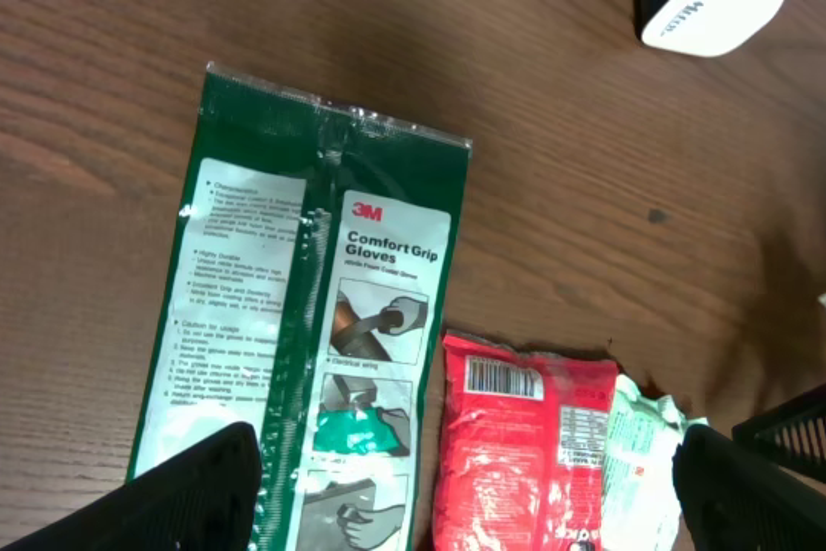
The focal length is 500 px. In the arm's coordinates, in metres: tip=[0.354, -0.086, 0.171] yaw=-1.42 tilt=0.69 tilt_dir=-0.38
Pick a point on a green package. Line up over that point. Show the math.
Green package: pixel (323, 198)
Where the gripper would land: (332, 383)
Error right in the image ≈ -0.009 m
Error up in the image ≈ 0.093 m
Image right, in the arm's axes = (cos(yaw), sin(yaw)) = (cos(-1.42), sin(-1.42)) = (0.150, -0.989)
Image up, in the arm's axes = (-sin(yaw), cos(yaw)) = (0.989, 0.150)
Move = error right × image right + error up × image up = -0.009 × (0.150, -0.989) + 0.093 × (0.989, 0.150) = (0.091, 0.023) m
New position = tip + move = (0.354, -0.086) + (0.091, 0.023) = (0.445, -0.063) m
Distance to move = √(0.091² + 0.023²) = 0.094 m
Lined up before moving (within 0.02 m)? 0.094 ≥ 0.02, so no
